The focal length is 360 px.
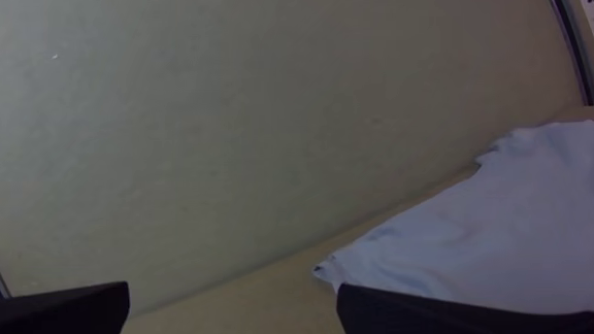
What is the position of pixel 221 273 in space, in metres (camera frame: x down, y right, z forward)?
(0.177, -0.123, 0.564)

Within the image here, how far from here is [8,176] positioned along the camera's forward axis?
45.0cm

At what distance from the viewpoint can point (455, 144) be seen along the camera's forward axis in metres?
0.661

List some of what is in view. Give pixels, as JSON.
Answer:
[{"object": "shirt", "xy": [587, 238]}]

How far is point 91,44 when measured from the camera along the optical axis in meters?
0.480

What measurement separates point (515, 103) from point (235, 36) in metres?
0.624

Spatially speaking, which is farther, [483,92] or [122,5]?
[483,92]

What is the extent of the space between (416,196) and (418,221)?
0.454 feet

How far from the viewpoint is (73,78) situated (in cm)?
47.6

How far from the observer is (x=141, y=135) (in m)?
0.518

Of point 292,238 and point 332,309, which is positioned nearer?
point 332,309

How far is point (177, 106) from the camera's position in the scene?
20.94 inches

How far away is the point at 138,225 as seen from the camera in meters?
0.524

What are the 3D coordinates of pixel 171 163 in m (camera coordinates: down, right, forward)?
(-0.007, -0.194, 0.534)

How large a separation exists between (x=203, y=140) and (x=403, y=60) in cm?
39.2

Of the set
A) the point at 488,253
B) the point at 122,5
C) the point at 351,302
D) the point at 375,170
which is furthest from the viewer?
the point at 375,170

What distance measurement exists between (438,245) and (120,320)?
0.378m

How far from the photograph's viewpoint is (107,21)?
0.485 m
